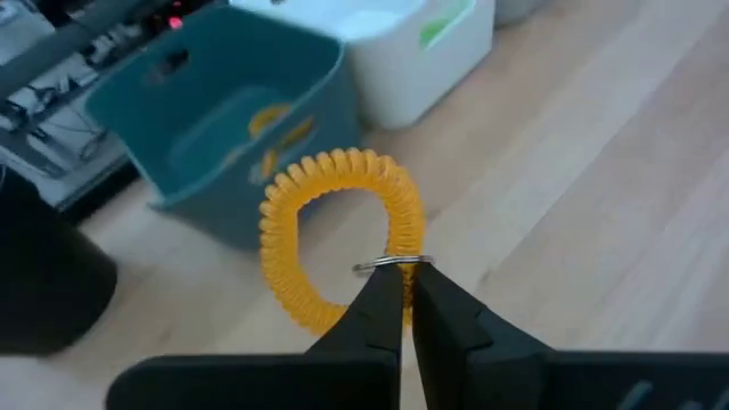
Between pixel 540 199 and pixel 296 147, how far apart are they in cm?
14.1

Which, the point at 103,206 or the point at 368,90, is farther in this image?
the point at 103,206

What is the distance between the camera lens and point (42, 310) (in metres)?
0.22

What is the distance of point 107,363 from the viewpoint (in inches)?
8.79

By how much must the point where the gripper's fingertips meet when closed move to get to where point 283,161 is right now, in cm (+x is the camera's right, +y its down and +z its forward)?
(-5.7, -4.5, 9.4)

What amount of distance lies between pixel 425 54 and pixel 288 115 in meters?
0.10

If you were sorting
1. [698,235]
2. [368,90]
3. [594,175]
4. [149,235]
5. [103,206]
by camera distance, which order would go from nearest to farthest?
[698,235], [594,175], [368,90], [149,235], [103,206]

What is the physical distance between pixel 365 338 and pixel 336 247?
167mm

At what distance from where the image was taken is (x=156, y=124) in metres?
0.32

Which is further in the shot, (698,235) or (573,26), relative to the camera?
(573,26)

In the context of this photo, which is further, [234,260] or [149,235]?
[149,235]

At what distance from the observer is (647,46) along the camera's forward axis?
25.5 centimetres

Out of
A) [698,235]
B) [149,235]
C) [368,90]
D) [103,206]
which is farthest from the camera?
[103,206]

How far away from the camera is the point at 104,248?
28.6cm

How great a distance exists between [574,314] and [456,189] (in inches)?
3.72

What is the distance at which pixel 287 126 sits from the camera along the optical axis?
19.4cm

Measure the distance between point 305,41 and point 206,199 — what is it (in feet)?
0.42

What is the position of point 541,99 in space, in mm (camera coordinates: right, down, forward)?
(120, -75, 253)

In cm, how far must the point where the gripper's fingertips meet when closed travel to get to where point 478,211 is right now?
12.2

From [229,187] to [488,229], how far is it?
0.466ft

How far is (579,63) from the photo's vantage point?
264 mm

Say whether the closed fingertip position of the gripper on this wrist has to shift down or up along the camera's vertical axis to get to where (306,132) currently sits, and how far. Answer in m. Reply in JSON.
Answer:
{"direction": "up", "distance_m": 0.062}

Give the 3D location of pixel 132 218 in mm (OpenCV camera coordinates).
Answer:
(-191, 7, 297)

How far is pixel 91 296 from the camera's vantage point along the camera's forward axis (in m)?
0.24

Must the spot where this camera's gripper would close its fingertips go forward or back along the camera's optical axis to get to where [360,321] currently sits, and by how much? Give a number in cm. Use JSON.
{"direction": "back", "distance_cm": 4.1}

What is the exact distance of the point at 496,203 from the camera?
0.22 metres

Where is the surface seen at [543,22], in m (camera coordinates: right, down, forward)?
(0.145, -0.154, 0.301)
